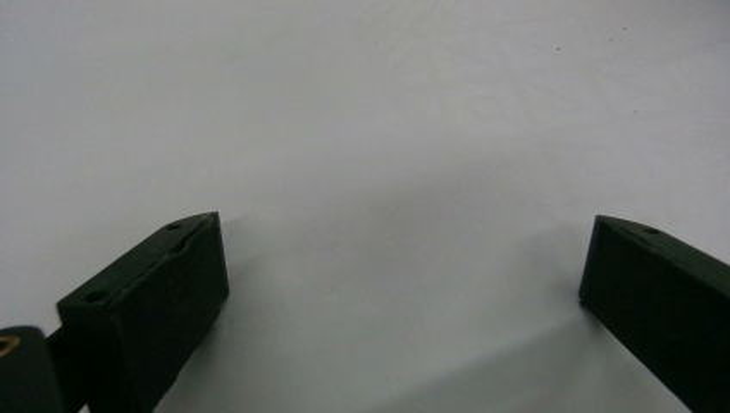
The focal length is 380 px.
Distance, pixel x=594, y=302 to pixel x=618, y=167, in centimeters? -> 10.0
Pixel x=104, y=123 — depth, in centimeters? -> 15.8
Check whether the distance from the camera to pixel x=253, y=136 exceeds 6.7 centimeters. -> yep
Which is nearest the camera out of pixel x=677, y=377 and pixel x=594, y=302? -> pixel x=677, y=377
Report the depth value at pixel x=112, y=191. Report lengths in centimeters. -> 14.4
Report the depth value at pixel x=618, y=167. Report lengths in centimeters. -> 17.5
